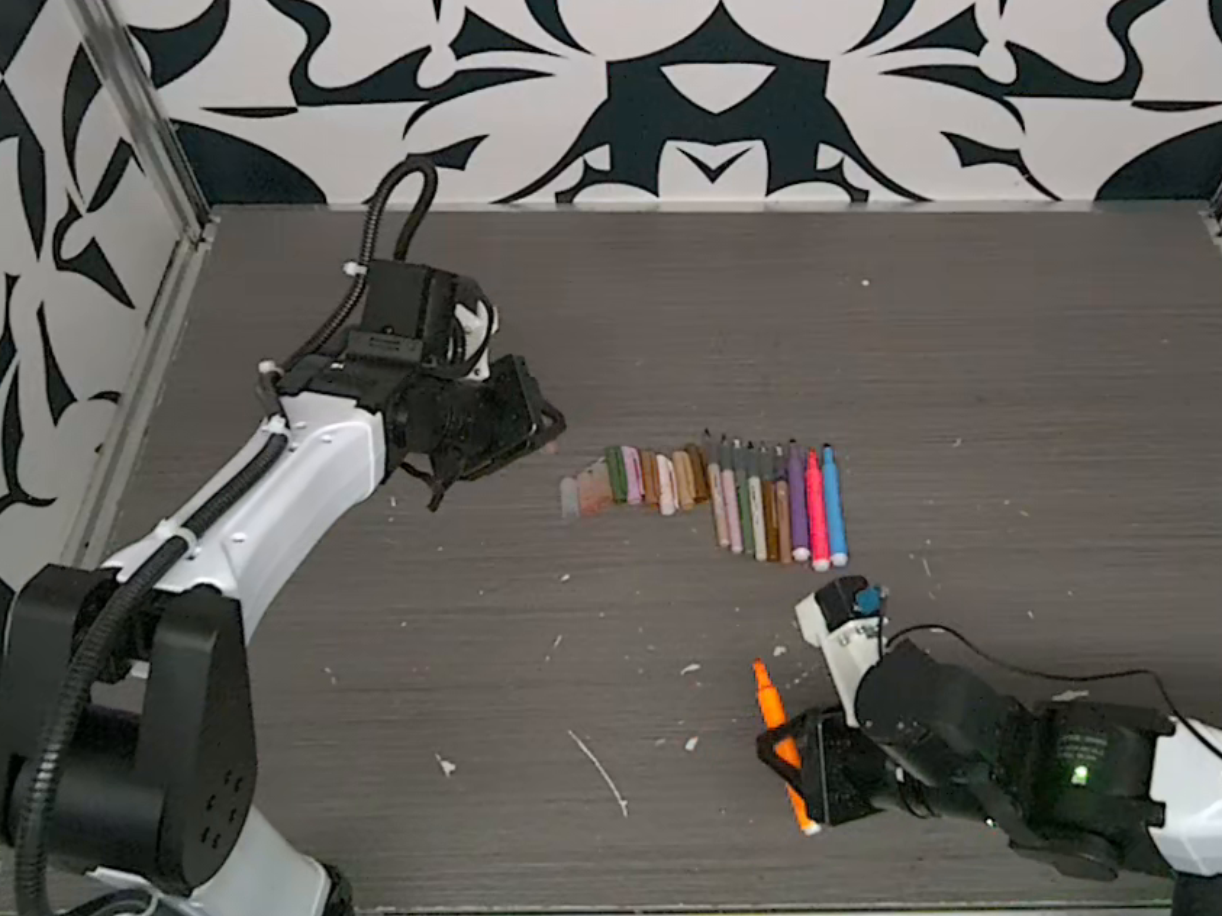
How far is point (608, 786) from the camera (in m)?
0.842
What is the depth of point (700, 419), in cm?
106.2
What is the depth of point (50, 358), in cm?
101.3
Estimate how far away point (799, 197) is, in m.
1.274
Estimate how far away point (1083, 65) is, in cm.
114.8
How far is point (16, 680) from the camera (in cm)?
45.7
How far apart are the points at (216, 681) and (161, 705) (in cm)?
2.3
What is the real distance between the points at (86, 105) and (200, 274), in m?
0.219
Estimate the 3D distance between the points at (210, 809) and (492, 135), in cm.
83.6
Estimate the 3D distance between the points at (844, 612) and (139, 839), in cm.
43.0
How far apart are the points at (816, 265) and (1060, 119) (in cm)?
30.4
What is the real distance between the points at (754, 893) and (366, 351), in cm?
47.9
